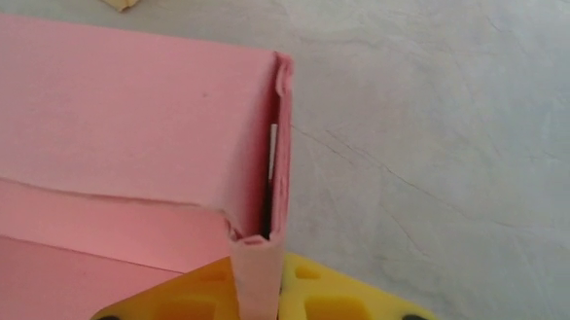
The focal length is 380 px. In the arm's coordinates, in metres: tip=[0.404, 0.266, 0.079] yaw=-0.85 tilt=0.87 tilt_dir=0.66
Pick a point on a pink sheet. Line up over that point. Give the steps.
Pink sheet: pixel (36, 287)
Spot straight below the gripper: (260, 275)
Gap right in the image ≈ -0.079 m
Gap up in the image ≈ -0.001 m
Image right, in the arm's axes = (cos(yaw), sin(yaw)) = (cos(-0.85), sin(-0.85)) = (0.660, -0.751)
Image up, in the arm's axes = (-sin(yaw), cos(yaw)) = (0.751, 0.660)
Move = gap right × image right + gap up × image up = -0.079 × (0.660, -0.751) + (-0.001) × (0.751, 0.660) = (-0.053, 0.059) m
Goal = tip + move = (0.404, 0.266) + (-0.053, 0.059) = (0.351, 0.325) m
Distance to move = √((-0.053)² + 0.059²) = 0.079 m
Lined up to begin with (within 0.02 m)? 0.079 ≥ 0.02, so no
